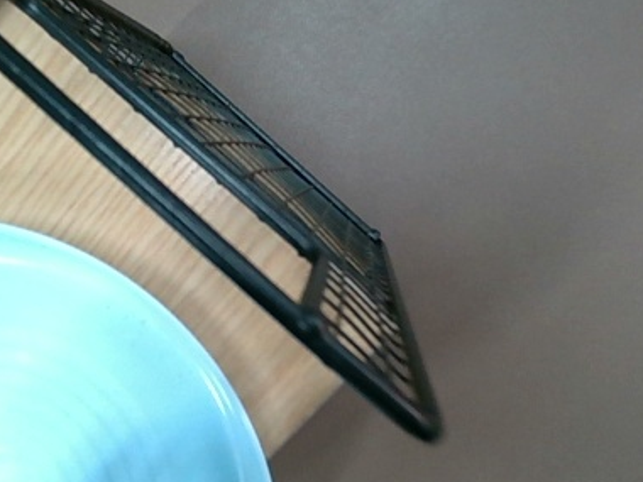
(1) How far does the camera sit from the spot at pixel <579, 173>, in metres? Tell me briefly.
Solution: The spot at pixel <579, 173> has a depth from the camera of 0.340 metres.
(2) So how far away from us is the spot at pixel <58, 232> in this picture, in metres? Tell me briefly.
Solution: In this image, the depth of the spot at pixel <58, 232> is roughly 0.185 metres.
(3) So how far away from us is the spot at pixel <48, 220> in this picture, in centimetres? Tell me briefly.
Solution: The spot at pixel <48, 220> has a depth from the camera of 18.5 centimetres.
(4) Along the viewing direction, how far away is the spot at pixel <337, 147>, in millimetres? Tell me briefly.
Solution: From the viewpoint of this photo, the spot at pixel <337, 147> is 344 millimetres away.
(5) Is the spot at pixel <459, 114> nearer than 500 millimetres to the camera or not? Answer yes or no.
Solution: yes
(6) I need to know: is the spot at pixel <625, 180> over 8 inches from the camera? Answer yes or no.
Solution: yes
